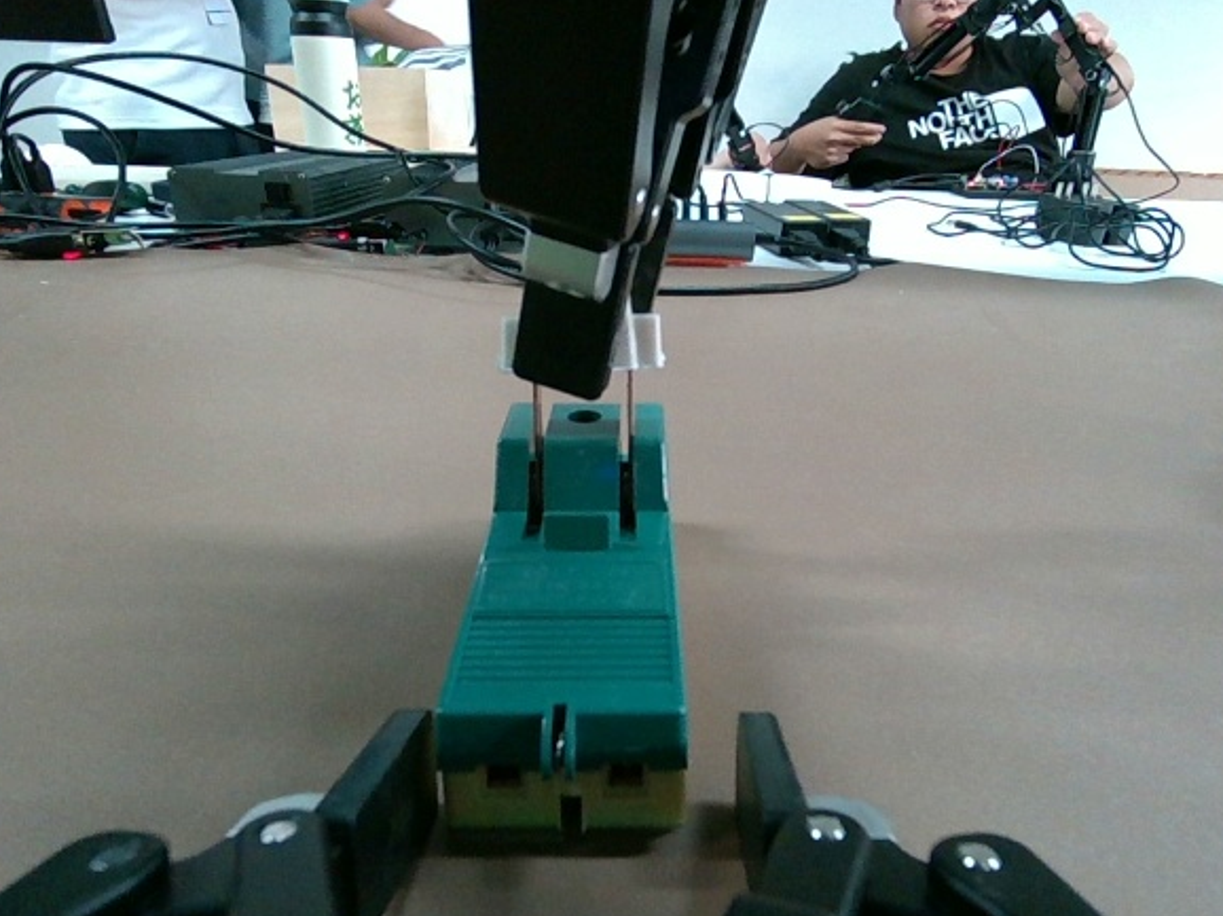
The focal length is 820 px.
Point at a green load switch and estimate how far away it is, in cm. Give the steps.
Location: (561, 650)
Edges: (462, 620), (680, 620)
Apparent size = 680 - 462 = 218 px
True size ≈ 4.2 cm
Depth = focal length * true size / apparent size = 820 * 4.2 / 218 = 15.8 cm
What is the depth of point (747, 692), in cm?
18.9
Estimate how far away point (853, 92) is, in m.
1.506
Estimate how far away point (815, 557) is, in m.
0.245
